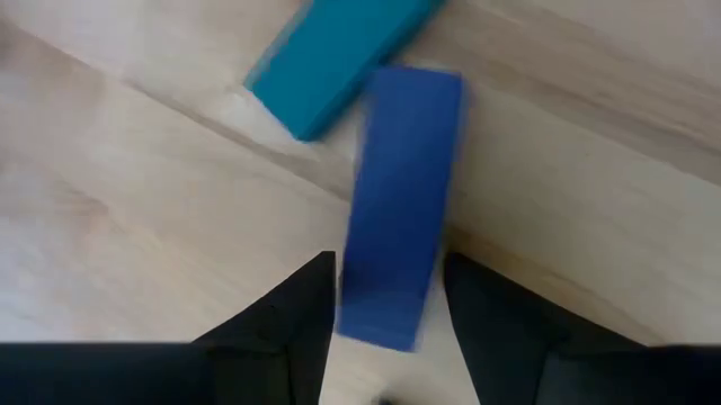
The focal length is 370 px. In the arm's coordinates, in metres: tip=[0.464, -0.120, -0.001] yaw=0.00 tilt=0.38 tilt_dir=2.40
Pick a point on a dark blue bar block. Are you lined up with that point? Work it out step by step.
Dark blue bar block: at (400, 203)
Spot straight below the gripper: (397, 270)
Offset right in the picture ≈ 0.004 m
Offset up in the picture ≈ 0.022 m
Picture right, in the arm's axes = (cos(yaw), sin(yaw)) = (cos(0.00), sin(0.00)) = (1.000, 0.000)
Picture up, in the arm's axes = (-sin(yaw), cos(yaw)) = (0.000, 1.000)
Move = offset right × picture right + offset up × picture up = 0.004 × (1.000, 0.000) + 0.022 × (0.000, 1.000) = (0.004, 0.022) m
Target = tip + move = (0.464, -0.120) + (0.004, 0.022) = (0.468, -0.098) m
Length of the move = √(0.004² + 0.022²) = 0.022 m
Lined up (within 0.02 m)? 0.022 ≥ 0.02, so no
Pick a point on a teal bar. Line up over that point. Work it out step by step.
Teal bar: at (339, 51)
Spot straight below the gripper: (397, 270)
Offset right in the picture ≈ -0.012 m
Offset up in the picture ≈ 0.060 m
Picture right, in the arm's axes = (cos(yaw), sin(yaw)) = (cos(0.00), sin(0.00)) = (1.000, 0.000)
Picture up, in the arm's axes = (-sin(yaw), cos(yaw)) = (0.000, 1.000)
Move = offset right × picture right + offset up × picture up = -0.012 × (1.000, 0.000) + 0.060 × (0.000, 1.000) = (-0.012, 0.060) m
Target = tip + move = (0.464, -0.120) + (-0.012, 0.060) = (0.452, -0.060) m
Length of the move = √((-0.012)² + 0.060²) = 0.061 m
Lined up already (within 0.02 m)? 0.061 ≥ 0.02, so no
